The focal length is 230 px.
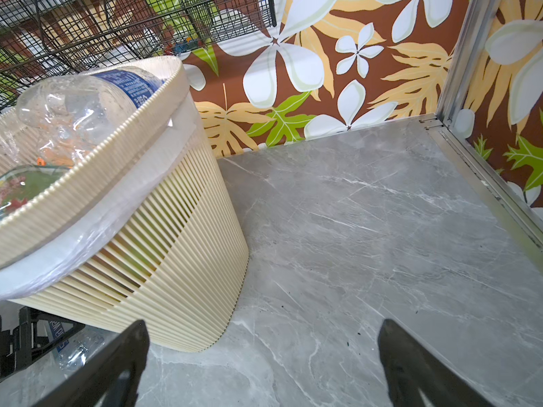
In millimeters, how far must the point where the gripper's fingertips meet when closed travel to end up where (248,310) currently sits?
286

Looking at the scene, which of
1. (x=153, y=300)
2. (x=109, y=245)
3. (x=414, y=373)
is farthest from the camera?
(x=153, y=300)

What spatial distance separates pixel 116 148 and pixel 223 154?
537 millimetres

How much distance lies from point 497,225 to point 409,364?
0.420 m

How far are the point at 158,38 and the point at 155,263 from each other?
475 millimetres

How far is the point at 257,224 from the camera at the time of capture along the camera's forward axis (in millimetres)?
462

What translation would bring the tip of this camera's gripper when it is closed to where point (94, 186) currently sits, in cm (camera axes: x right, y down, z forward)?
(-10.1, -5.9, 3.7)

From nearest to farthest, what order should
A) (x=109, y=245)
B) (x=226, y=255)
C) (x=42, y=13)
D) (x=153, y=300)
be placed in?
(x=109, y=245)
(x=153, y=300)
(x=226, y=255)
(x=42, y=13)

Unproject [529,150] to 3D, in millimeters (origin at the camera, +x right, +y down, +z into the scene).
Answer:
(433, -84, 405)

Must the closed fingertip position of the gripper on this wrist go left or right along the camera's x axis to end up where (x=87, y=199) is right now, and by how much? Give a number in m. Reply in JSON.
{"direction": "left", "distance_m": 0.103}

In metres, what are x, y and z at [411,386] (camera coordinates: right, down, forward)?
(0.044, 0.054, 0.074)

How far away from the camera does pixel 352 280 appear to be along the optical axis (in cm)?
35.6

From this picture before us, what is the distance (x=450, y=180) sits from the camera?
0.433m

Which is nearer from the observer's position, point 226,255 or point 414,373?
point 414,373

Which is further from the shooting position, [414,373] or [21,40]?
[21,40]

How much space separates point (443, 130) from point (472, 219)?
0.824ft

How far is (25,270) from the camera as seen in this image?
0.124 meters

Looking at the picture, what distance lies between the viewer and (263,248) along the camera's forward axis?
16.63 inches

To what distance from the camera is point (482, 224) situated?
0.371 metres

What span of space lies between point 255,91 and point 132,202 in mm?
464

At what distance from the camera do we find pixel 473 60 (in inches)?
19.01

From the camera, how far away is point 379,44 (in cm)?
48.4

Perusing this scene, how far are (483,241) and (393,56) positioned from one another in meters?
0.381

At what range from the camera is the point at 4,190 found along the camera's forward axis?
0.130 meters

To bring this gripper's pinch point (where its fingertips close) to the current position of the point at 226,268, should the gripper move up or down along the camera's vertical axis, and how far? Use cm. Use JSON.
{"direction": "down", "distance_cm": 3.6}

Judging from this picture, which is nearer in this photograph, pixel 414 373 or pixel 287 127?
pixel 414 373

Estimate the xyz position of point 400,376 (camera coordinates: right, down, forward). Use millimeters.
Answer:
(44, 55, 80)
